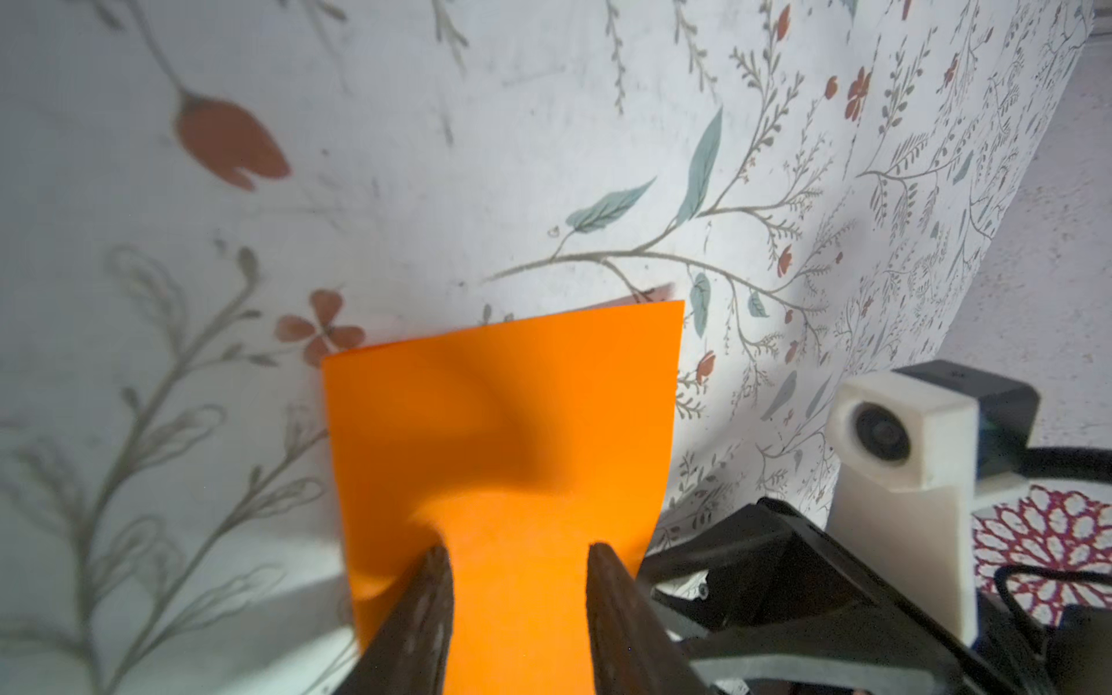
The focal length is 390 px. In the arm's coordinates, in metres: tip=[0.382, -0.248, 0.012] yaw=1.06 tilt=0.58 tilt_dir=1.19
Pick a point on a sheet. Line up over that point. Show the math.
Sheet: pixel (500, 420)
Where the gripper would land: (497, 537)
Gap right in the picture ≈ 0.001 m
Gap up in the picture ≈ 0.033 m
Picture right, in the arm's axes = (cos(yaw), sin(yaw)) = (cos(1.06), sin(1.06)) = (0.489, 0.872)
Picture up, in the arm's axes = (-sin(yaw), cos(yaw)) = (-0.872, 0.489)
Move = gap right × picture right + gap up × picture up = 0.001 × (0.489, 0.872) + 0.033 × (-0.872, 0.489) = (-0.028, 0.017) m
Goal = tip + move = (0.382, -0.248) + (-0.028, 0.017) = (0.354, -0.231) m
Length of the move = √((-0.028)² + 0.017²) = 0.033 m
Lined up before moving (within 0.02 m)? 0.033 ≥ 0.02, so no
